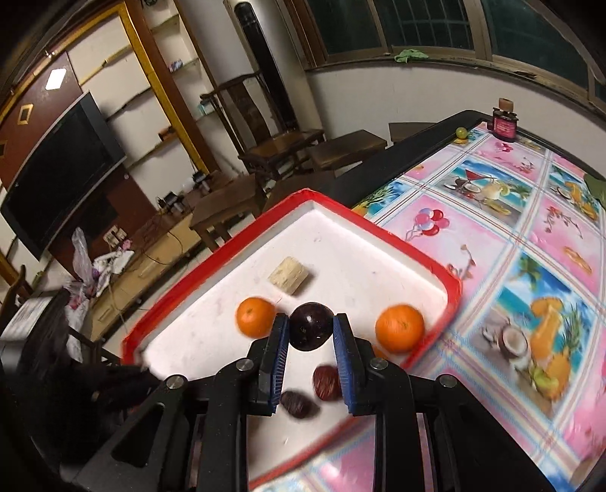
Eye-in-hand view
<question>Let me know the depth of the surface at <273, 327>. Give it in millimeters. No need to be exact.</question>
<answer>108 mm.</answer>
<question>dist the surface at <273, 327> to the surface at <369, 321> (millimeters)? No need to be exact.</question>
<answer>100 mm.</answer>
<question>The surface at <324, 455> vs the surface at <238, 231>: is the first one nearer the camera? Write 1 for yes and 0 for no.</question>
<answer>1</answer>
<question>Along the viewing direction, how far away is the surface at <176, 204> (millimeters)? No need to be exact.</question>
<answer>1449 mm.</answer>
